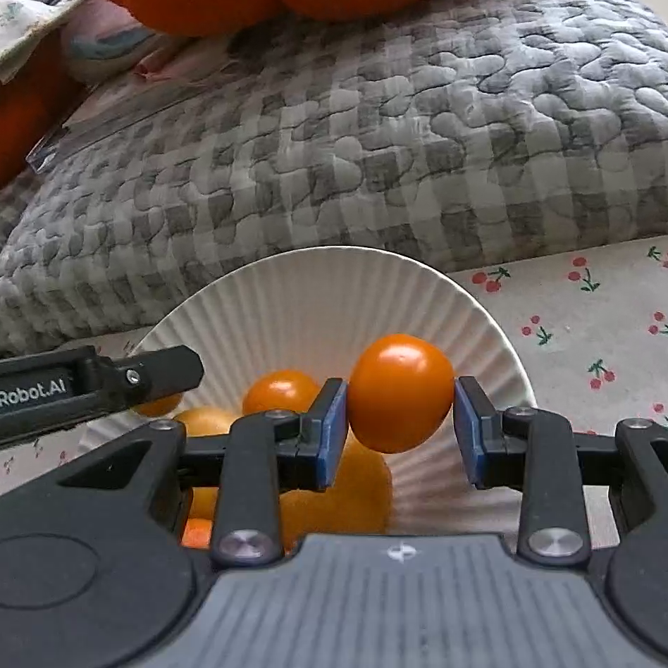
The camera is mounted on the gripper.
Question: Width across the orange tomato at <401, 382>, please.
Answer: 2.8 cm

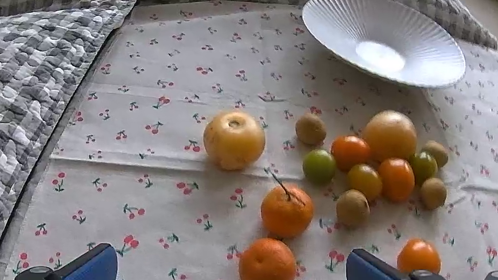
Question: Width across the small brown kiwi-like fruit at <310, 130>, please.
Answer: 3.0 cm

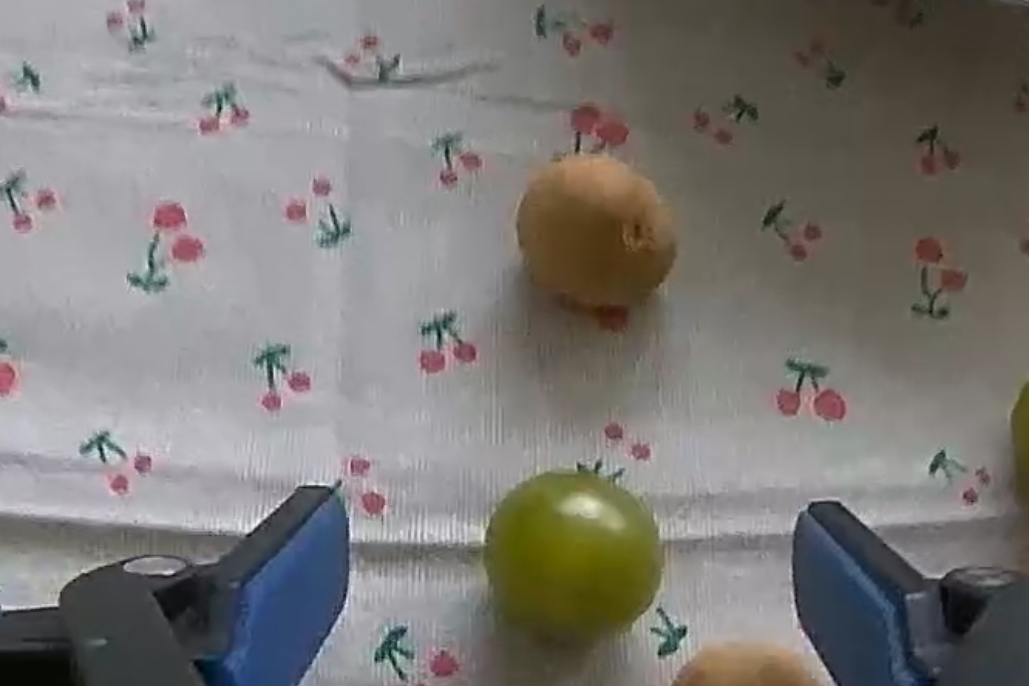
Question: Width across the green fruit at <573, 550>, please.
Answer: 2.7 cm

